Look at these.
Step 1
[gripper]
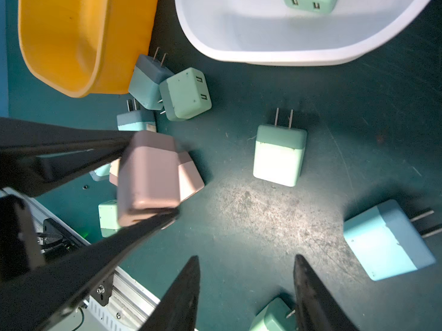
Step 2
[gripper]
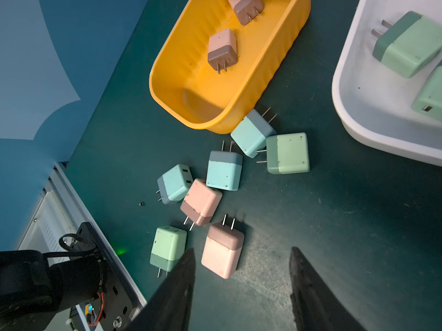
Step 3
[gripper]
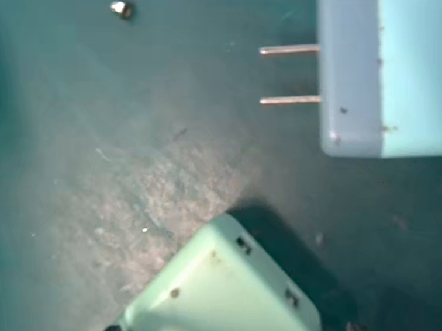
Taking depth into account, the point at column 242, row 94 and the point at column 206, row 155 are 21 mm apart.
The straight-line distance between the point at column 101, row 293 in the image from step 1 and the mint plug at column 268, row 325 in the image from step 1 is 304 mm.
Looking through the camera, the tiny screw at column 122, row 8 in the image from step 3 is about 131 mm away.
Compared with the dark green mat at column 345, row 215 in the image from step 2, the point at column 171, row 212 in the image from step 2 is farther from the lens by 116 mm.
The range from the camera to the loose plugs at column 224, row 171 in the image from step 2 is 239 mm.
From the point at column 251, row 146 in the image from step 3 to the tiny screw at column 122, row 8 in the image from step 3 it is 62 mm.
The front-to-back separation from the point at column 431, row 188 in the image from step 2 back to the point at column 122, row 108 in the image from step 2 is 261 mm.
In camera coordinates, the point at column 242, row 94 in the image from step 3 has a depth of 123 mm.
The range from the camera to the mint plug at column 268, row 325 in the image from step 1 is 196 mm.
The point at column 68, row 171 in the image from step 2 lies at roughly 478 mm from the camera.
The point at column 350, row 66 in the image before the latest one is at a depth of 157 mm.
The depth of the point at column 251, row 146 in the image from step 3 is 123 mm.
